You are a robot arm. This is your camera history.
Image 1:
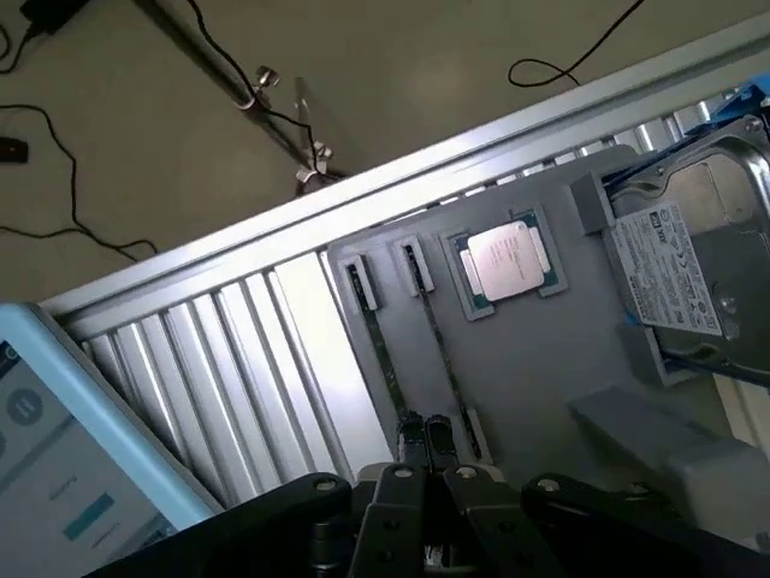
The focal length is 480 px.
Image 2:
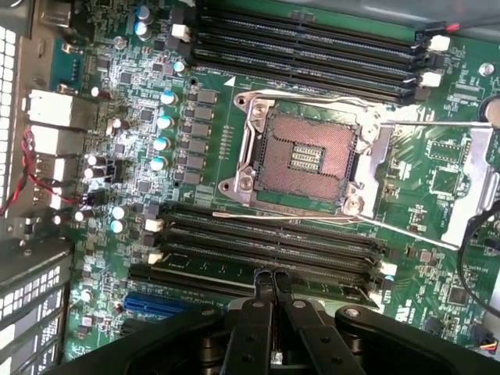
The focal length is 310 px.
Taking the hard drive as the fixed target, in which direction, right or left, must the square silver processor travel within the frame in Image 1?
right

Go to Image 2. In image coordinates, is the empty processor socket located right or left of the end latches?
left

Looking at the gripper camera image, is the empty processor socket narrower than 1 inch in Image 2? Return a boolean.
false

